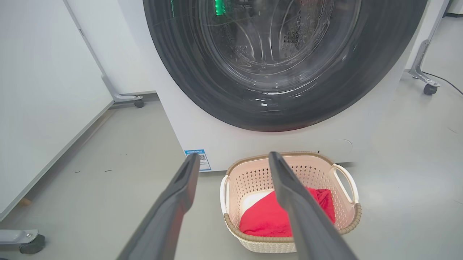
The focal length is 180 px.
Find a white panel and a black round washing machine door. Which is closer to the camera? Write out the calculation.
White panel: at (46, 90), depth ≈ 65.4 cm
Black round washing machine door: at (202, 90), depth ≈ 37.5 cm
Comparison: 37.5 < 65.4
Closer to the camera: black round washing machine door
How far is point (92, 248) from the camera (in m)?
0.465
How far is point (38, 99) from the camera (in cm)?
61.8
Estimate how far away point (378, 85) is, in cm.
37.9
